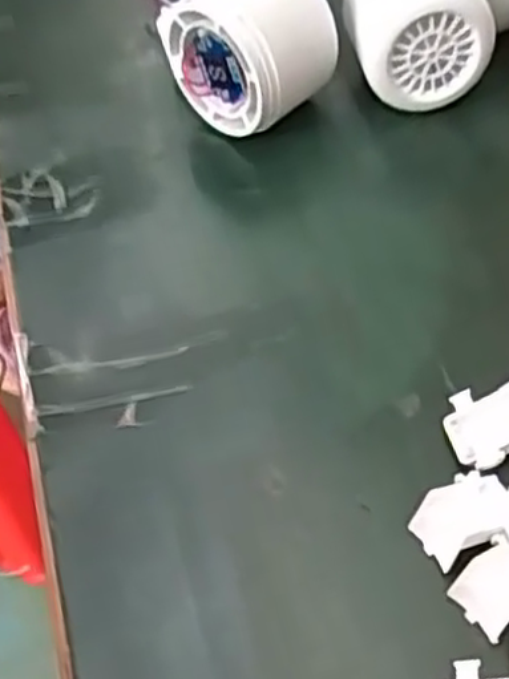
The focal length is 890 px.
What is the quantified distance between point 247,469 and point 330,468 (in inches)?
1.11

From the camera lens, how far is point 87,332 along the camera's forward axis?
1.127ft

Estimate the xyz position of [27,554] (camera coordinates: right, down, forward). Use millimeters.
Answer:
(-277, 266, 1096)

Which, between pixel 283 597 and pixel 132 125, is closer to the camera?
pixel 283 597

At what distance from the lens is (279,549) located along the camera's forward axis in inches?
11.17

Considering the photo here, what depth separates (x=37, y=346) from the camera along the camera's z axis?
341mm

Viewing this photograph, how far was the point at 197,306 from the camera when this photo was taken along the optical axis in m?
0.35

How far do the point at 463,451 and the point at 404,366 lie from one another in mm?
45

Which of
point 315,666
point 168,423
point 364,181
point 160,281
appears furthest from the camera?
point 364,181

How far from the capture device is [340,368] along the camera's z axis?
0.32m

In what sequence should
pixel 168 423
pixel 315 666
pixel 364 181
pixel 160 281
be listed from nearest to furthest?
pixel 315 666 < pixel 168 423 < pixel 160 281 < pixel 364 181

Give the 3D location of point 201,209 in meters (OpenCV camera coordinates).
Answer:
(-0.021, -0.053, 0.394)

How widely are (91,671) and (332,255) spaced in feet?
0.62

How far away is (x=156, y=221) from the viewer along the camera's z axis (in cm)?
38.7

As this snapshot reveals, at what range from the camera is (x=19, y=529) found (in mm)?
1066

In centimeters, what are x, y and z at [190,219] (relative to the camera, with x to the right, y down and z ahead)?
(-2.5, -4.8, 38.7)

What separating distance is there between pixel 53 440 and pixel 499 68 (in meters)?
0.28

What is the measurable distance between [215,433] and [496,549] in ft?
0.35

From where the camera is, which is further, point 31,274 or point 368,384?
point 31,274

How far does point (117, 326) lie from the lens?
345mm

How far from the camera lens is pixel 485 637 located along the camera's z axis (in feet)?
0.84

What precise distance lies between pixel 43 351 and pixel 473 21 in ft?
0.74

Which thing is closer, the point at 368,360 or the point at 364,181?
the point at 368,360
